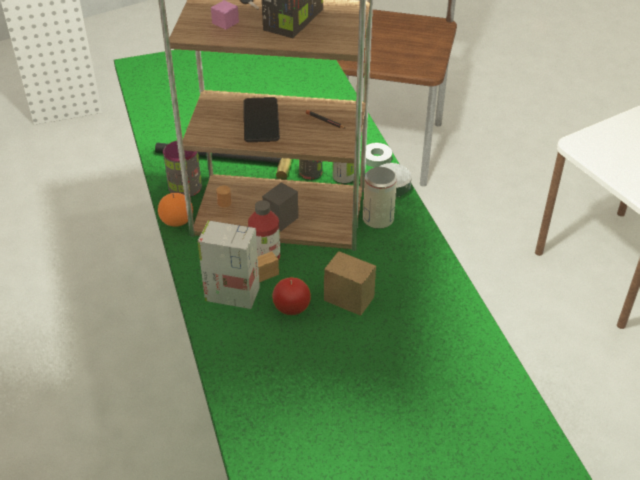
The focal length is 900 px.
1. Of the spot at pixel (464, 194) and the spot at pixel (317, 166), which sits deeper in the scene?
the spot at pixel (464, 194)
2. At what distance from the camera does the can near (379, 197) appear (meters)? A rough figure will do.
approx. 1.8 m
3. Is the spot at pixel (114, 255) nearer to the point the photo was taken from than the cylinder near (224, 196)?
no
